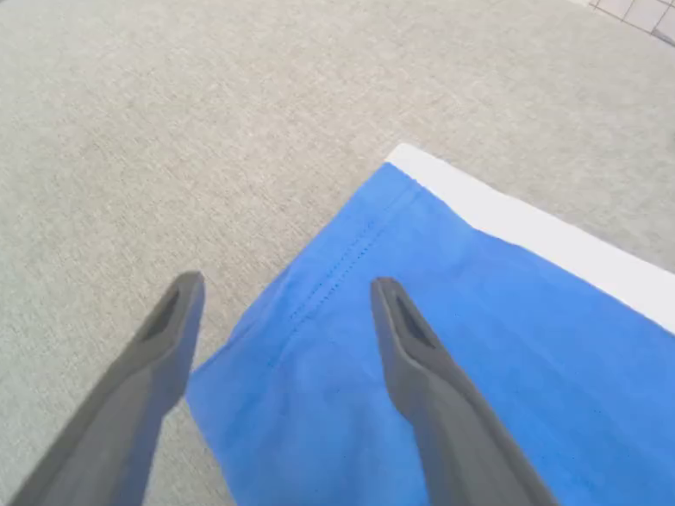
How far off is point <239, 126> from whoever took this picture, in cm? Roughly 25.6 centimetres.
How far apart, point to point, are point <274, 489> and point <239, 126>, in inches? Estimated: 7.8 inches.
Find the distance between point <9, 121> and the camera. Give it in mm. It's about 277 millimetres away.
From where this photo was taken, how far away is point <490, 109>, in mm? Roughly 261 millimetres from the viewpoint.
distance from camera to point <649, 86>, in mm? It's about 275 millimetres away.
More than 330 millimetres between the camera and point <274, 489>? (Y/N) N
